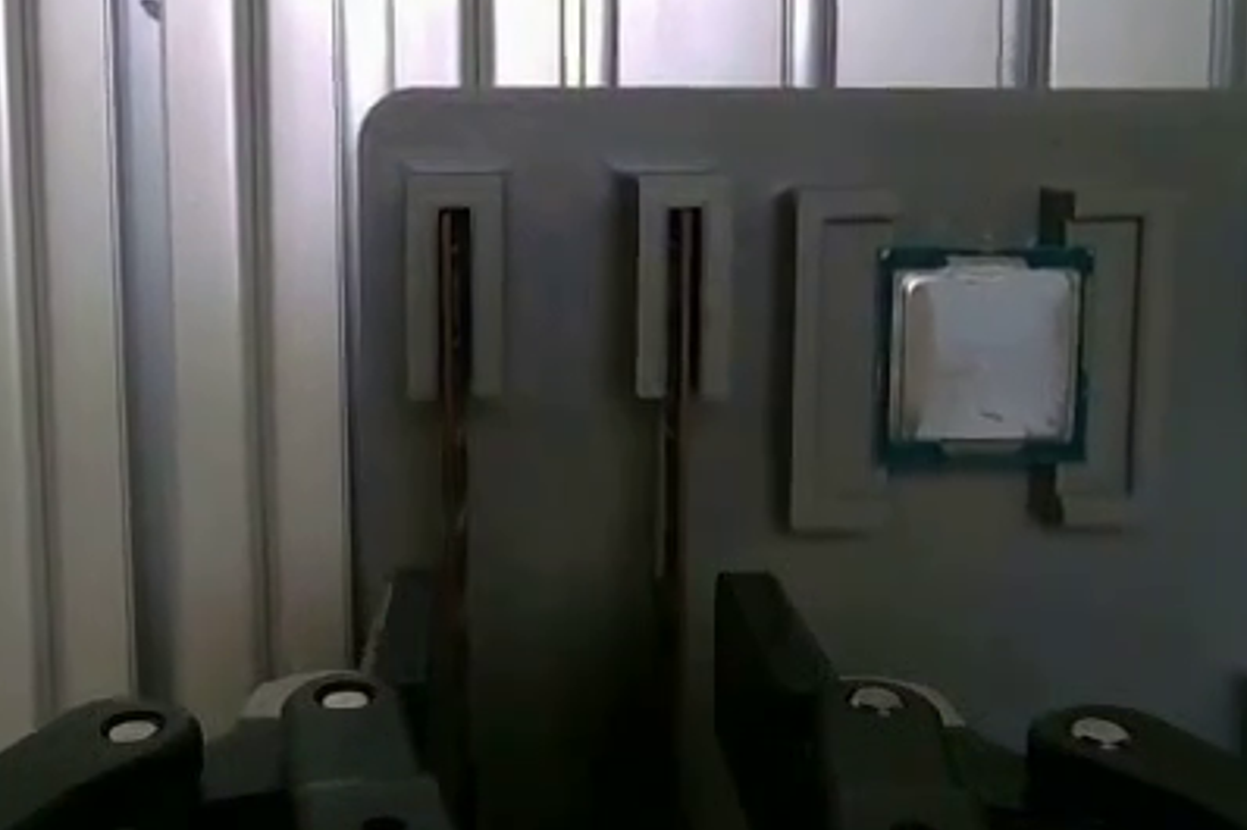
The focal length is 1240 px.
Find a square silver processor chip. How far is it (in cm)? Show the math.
Location: (985, 327)
Edges: (982, 446), (987, 258)
Span in pixels = √((987 − 982)² + (446 − 258)²) = 188 px
Real span ≈ 3.2 cm
Distance = focal length × real span ÷ span in pixels = 1240 × 3.2 ÷ 188 = 21.1 cm
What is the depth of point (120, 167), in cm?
21.9
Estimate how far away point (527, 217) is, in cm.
21.0
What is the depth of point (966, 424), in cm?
20.7
